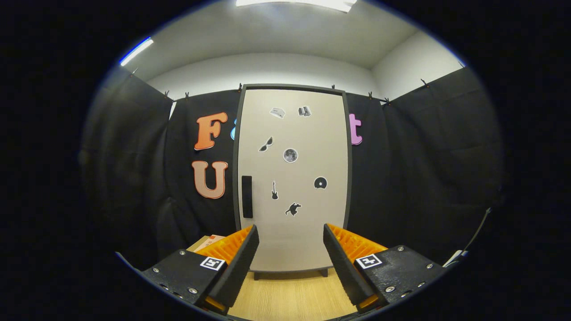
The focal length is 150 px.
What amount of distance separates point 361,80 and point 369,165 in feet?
3.813

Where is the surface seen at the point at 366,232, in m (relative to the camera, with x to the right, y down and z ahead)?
(0.689, 0.682, 1.057)

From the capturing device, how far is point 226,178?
94.2cm

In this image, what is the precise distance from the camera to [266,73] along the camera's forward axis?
3.691 feet

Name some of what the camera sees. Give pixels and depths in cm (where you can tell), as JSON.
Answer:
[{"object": "wooden floor", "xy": [289, 296]}, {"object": "dark handle", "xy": [247, 196]}, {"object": "box", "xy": [208, 242]}, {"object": "cabinet", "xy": [292, 178], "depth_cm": 36.4}]

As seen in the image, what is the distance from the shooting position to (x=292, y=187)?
0.363 metres

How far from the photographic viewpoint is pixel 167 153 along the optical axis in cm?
86.7

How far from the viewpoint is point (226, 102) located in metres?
0.994

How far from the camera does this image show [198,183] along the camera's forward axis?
0.921 metres

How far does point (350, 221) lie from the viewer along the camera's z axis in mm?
1063

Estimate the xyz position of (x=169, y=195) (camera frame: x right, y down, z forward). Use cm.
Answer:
(-91.4, 25.1, 81.8)

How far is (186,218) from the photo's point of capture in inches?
33.61

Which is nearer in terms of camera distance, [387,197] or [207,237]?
[207,237]

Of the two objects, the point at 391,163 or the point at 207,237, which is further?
the point at 391,163

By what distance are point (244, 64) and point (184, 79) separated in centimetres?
72.9

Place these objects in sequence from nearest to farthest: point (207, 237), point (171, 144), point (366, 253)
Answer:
1. point (366, 253)
2. point (207, 237)
3. point (171, 144)

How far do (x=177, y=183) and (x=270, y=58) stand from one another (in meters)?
1.658

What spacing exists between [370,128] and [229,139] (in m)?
1.183
